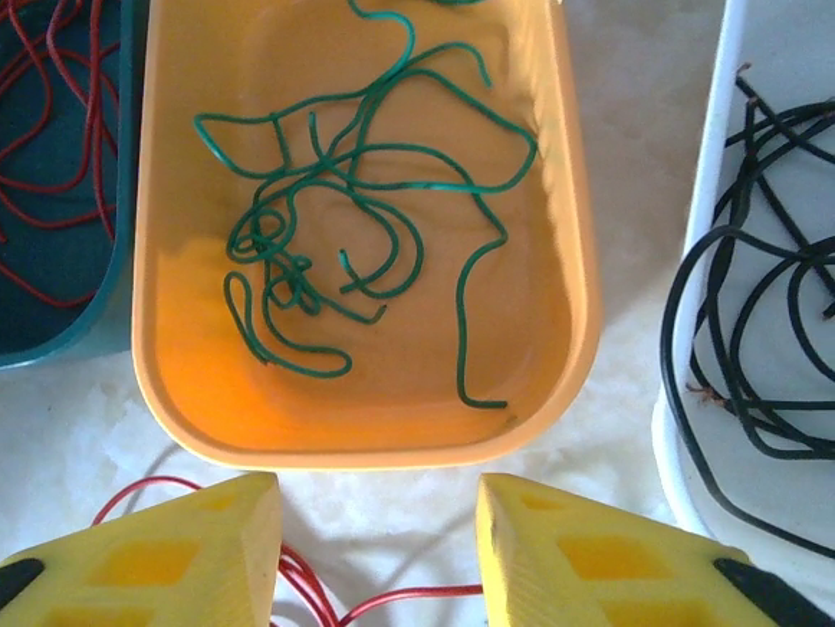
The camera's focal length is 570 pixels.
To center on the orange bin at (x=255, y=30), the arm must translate left.
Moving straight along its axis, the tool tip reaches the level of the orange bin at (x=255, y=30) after 0.254 meters.
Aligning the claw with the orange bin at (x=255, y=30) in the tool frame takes 0.062 meters left and 0.065 meters up.
